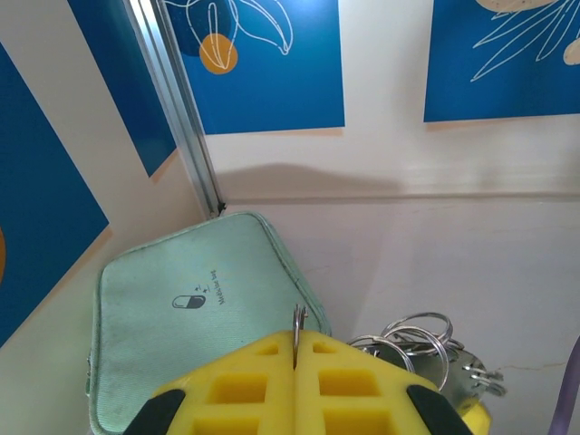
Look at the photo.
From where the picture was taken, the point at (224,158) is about 670mm away.
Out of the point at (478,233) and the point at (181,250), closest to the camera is the point at (181,250).
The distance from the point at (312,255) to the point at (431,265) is 172mm.
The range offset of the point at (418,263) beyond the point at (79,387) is 102mm.
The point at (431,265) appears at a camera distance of 496mm.
